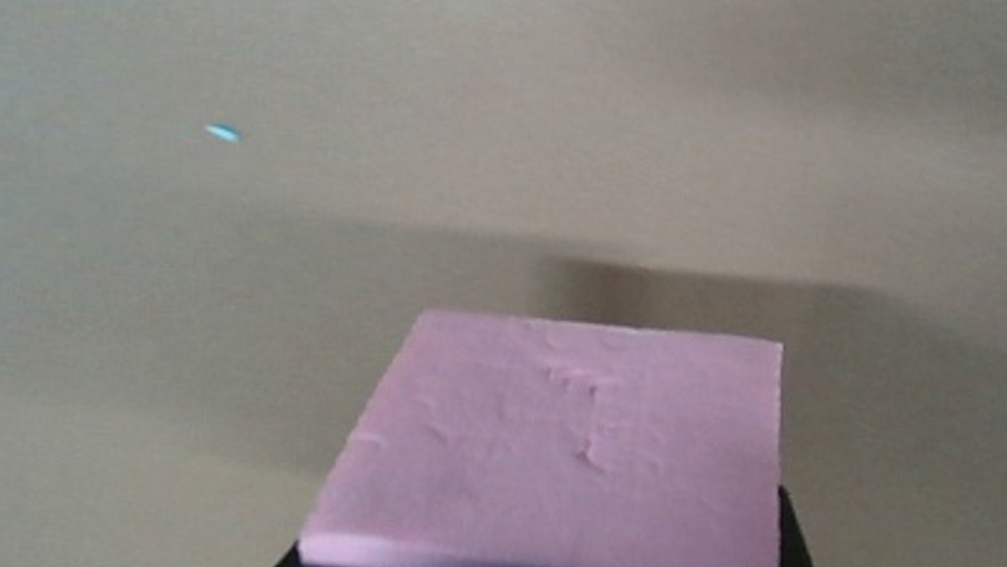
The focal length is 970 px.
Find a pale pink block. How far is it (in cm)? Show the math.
Position in the image: (540, 538)
Edge pixels: (302, 544), (776, 549)
Apparent span = sqrt((776 - 302)^2 + (549 - 544)^2) = 474 px
Real span: about 6.1 cm
Depth = focal length * real span / apparent span = 970 * 6.1 / 474 = 12.5 cm
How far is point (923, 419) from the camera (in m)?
0.22
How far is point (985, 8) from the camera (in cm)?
19.2
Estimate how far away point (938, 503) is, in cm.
22.4
